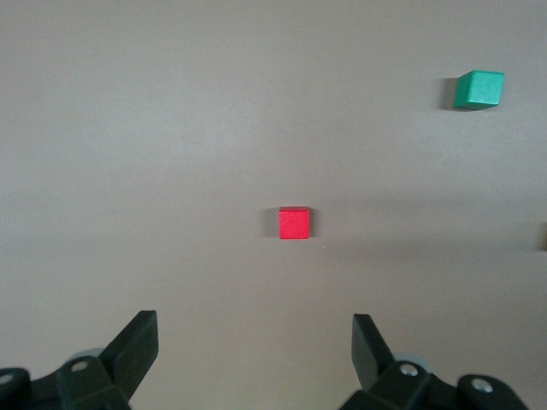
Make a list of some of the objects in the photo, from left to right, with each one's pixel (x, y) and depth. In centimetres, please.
red cube: [294, 221]; 56.0 cm
teal cube: [477, 90]; 51.3 cm

